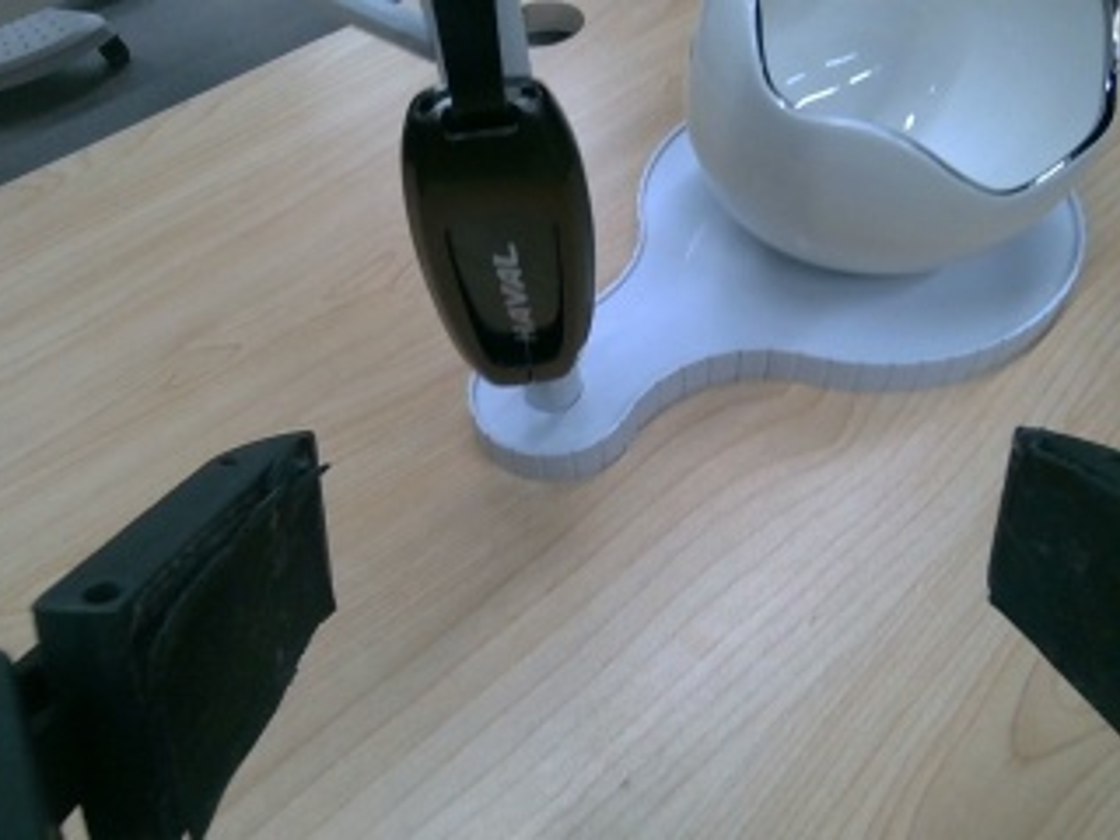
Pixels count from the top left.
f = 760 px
### how wide would u say the key fob is
Tell me briefly.
Around 39 mm, I'd say.

### what depth is the key fob at
Answer in a sentence.
The depth is 155 mm.

